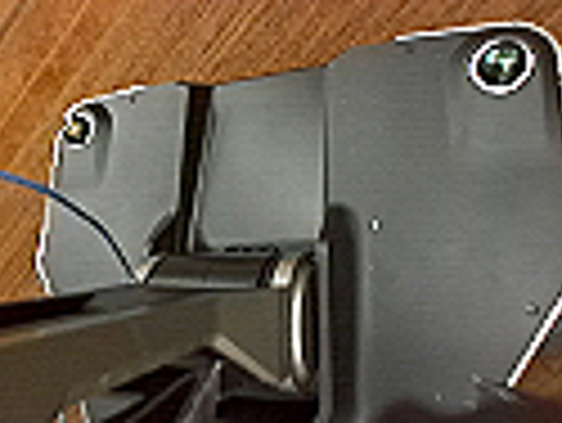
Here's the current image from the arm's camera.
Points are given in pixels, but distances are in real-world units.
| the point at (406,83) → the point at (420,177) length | 10.6 cm |
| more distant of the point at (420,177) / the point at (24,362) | the point at (420,177) |
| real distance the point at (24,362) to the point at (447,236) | 35.4 cm |
